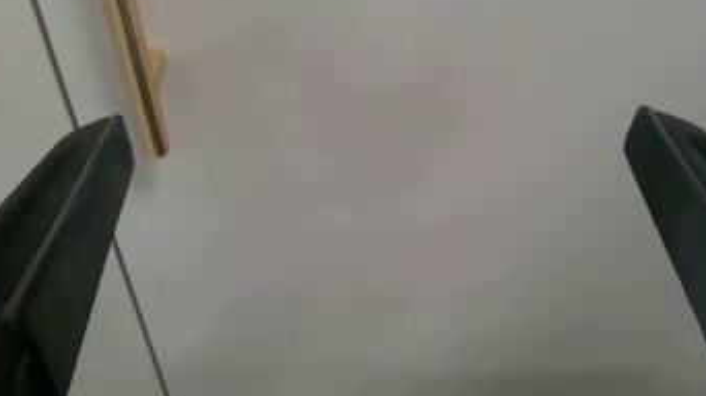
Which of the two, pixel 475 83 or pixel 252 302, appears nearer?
pixel 475 83

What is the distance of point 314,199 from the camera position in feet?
0.955

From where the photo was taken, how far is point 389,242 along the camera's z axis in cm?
31.7

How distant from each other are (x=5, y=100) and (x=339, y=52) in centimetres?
12.4

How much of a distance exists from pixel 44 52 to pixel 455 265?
20.9 centimetres

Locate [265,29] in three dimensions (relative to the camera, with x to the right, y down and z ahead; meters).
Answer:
(-0.030, -0.058, 0.226)

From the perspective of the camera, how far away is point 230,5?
0.218 metres

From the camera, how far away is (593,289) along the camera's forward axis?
36.1 cm

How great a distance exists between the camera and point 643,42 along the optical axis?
0.243 meters

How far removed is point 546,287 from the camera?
0.356 m

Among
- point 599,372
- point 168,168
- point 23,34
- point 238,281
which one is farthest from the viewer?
point 599,372

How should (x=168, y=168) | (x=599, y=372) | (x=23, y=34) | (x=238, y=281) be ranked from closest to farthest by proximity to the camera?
(x=23, y=34) → (x=168, y=168) → (x=238, y=281) → (x=599, y=372)

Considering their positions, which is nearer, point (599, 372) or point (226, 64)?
point (226, 64)

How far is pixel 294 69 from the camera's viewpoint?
23.9 cm

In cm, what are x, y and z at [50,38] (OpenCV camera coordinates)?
(-10.3, -5.5, 22.1)

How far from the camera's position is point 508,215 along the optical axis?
0.310m

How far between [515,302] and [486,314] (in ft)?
0.058

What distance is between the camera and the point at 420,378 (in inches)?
16.57

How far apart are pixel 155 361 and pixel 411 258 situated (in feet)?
0.545

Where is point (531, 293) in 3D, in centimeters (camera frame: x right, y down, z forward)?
(9.4, 5.0, 35.9)

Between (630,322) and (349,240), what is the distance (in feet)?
0.604

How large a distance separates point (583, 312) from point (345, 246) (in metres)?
0.149

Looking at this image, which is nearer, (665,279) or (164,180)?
(164,180)
